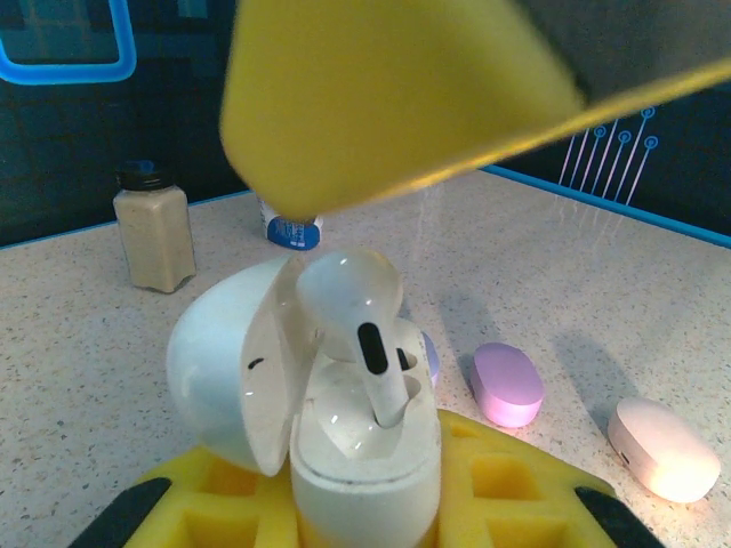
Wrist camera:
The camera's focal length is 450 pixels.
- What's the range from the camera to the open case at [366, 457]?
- 2.2 inches.
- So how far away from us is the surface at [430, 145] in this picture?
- 1.6 inches.
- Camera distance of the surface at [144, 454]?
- 9.7 inches.
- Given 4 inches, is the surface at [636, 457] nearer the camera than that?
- No.
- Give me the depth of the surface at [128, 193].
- 13.4 inches.
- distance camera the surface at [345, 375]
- 2.7 inches.
